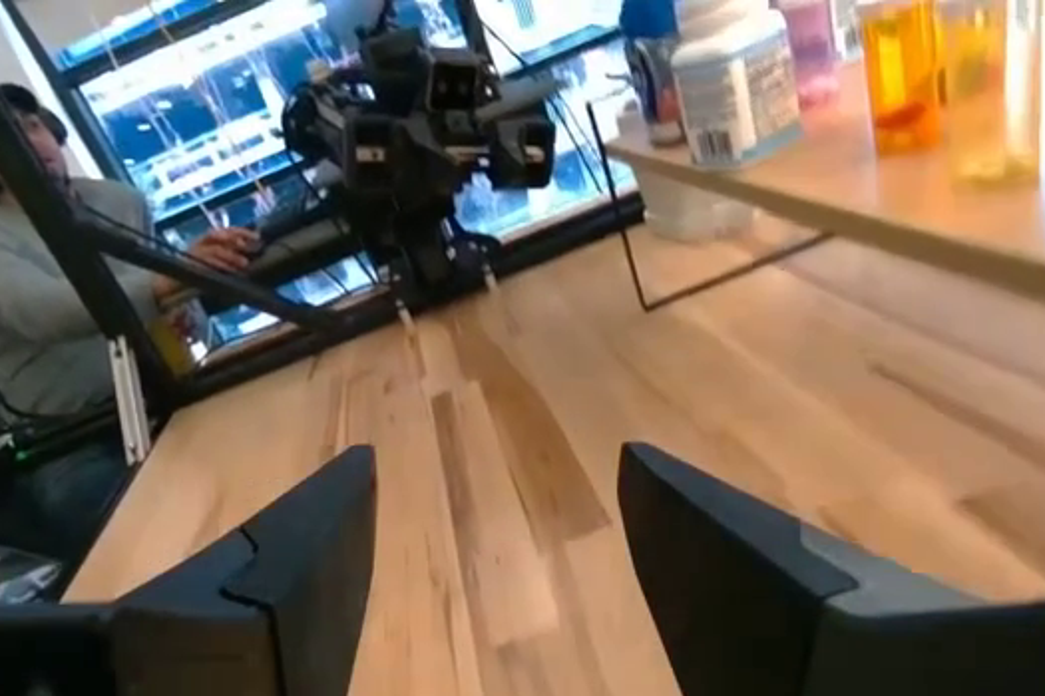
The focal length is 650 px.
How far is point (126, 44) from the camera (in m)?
2.704
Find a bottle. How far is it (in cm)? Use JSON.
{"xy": [733, 58], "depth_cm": 29.6}
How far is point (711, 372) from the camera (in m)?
0.441
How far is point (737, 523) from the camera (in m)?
0.075
